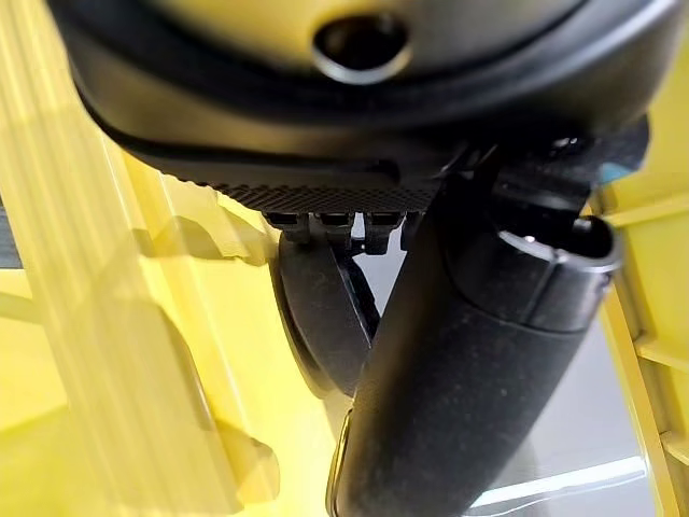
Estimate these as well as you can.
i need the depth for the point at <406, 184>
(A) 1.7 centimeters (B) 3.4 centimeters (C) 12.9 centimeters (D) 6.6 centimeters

(D) 6.6 centimeters

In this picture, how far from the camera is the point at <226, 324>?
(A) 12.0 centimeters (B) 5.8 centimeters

(A) 12.0 centimeters

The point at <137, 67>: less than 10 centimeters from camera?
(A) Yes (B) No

(A) Yes

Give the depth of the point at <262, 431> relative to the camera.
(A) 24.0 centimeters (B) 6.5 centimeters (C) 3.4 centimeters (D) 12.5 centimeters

(D) 12.5 centimeters

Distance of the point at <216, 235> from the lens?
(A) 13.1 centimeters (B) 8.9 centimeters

(A) 13.1 centimeters

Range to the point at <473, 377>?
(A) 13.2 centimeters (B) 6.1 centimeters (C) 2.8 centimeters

(B) 6.1 centimeters

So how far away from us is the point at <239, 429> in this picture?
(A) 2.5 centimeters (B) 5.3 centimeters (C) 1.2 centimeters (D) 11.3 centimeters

(D) 11.3 centimeters

